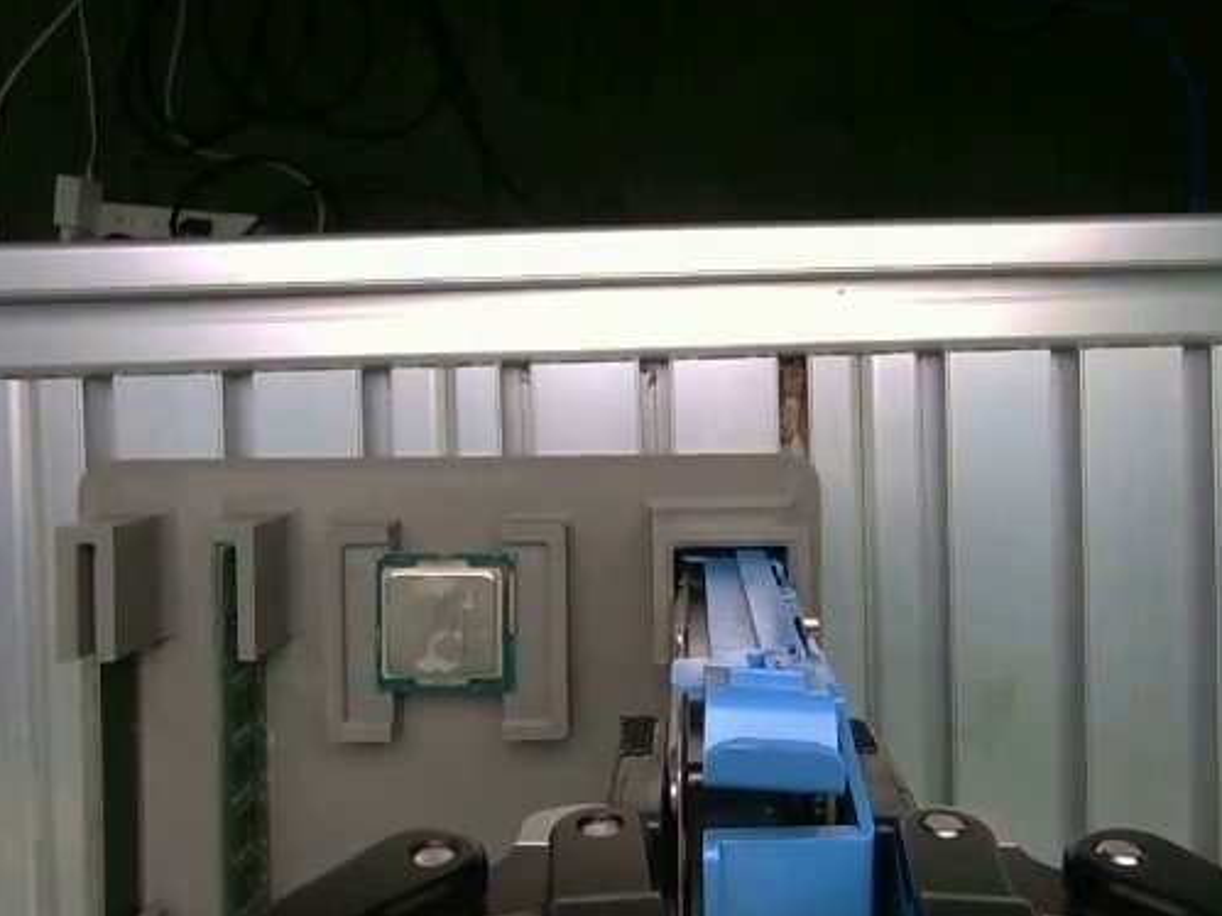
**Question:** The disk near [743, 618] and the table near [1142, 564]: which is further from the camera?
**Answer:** Farther: the table

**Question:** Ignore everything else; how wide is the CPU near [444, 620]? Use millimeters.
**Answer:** It's about 36 mm across.

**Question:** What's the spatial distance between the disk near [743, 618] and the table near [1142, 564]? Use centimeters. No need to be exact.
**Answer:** That's roughly 16 cm.

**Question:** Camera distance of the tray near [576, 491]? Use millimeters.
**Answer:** Depth: 270 mm.

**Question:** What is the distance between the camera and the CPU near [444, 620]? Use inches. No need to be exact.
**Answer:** Maybe 10 in.

